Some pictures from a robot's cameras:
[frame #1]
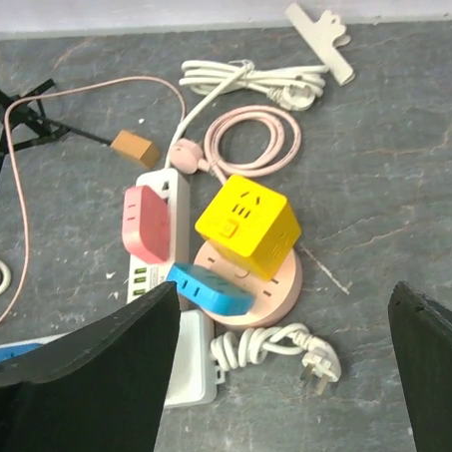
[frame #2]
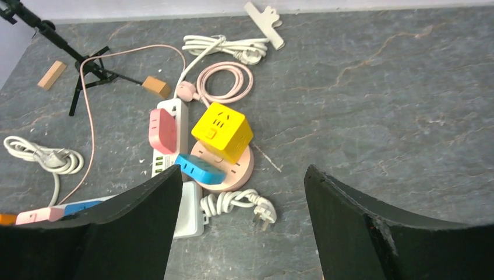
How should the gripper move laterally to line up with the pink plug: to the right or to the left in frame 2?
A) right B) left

B

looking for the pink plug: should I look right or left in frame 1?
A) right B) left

B

